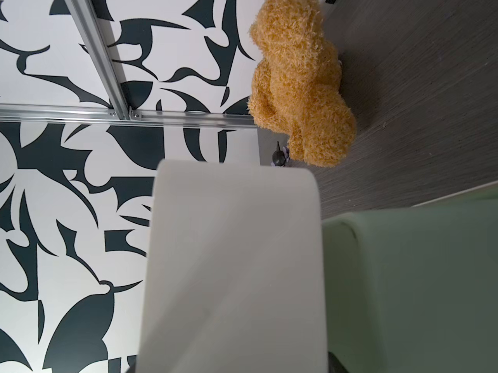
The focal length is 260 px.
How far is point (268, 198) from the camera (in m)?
0.081
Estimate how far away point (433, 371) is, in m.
0.102
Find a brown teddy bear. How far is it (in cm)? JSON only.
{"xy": [296, 103], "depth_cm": 40.4}
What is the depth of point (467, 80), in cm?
24.3
